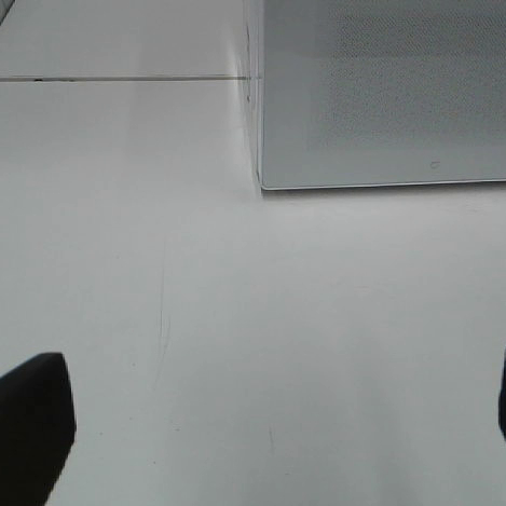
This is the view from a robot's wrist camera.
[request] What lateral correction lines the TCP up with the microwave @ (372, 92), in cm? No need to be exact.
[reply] 9 cm to the right, approximately.
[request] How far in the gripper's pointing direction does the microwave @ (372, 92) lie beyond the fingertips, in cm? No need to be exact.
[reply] 39 cm ahead.
